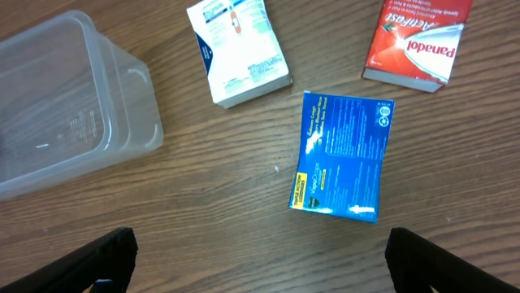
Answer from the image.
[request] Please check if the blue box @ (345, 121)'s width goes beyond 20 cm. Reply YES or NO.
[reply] NO
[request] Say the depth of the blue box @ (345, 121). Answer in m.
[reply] approx. 0.240 m
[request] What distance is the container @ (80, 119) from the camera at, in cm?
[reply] approx. 34.2 cm
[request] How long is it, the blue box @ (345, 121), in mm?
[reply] approx. 108 mm
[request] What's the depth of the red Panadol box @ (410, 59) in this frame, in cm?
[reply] approx. 23.2 cm
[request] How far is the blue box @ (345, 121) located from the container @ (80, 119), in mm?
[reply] approx. 329 mm
